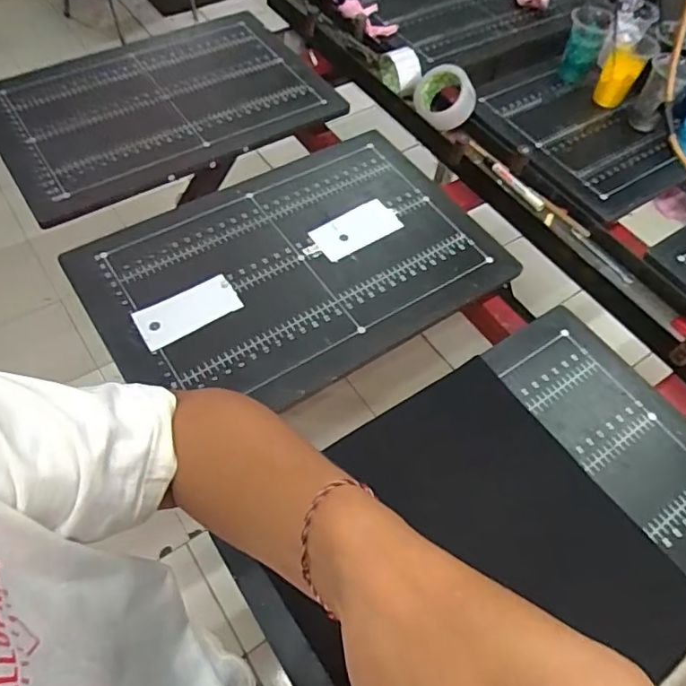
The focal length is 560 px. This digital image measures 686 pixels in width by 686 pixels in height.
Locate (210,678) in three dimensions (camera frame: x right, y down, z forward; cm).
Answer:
(-10.3, 26.0, 43.2)

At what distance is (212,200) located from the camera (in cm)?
90.8

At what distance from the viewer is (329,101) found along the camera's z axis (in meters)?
1.052

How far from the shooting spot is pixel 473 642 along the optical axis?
155 mm

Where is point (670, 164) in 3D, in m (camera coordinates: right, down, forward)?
(0.581, -0.317, 0.987)

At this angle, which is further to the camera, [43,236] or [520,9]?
[43,236]

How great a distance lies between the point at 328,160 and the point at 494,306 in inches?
14.82

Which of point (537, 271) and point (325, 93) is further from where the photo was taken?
point (537, 271)

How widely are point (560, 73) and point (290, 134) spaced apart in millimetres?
549

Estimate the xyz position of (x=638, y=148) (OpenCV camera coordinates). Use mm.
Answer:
(536, -354, 1011)

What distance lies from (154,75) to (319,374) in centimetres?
74.3

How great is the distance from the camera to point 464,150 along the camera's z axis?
37.21 inches

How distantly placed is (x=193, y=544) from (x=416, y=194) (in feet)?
3.171

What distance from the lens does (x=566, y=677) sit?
0.477ft

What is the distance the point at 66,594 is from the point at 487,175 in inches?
34.28

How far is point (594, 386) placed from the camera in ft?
2.491

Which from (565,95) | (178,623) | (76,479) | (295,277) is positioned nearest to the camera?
(76,479)

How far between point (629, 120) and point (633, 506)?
0.739 m

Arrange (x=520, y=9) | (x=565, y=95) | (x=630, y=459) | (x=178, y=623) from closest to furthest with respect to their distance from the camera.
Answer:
1. (x=178, y=623)
2. (x=630, y=459)
3. (x=565, y=95)
4. (x=520, y=9)

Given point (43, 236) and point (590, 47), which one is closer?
point (590, 47)

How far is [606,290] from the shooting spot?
2.695 feet

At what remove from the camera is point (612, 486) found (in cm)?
69.1

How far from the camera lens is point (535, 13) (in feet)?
3.936
